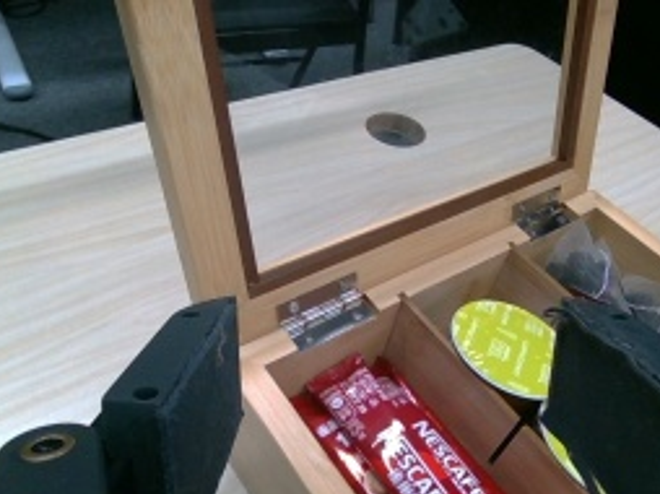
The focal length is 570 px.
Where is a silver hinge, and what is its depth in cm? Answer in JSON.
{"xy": [333, 308], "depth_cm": 22.7}
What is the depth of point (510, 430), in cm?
21.0
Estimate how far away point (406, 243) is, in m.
0.243
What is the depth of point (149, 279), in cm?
31.9
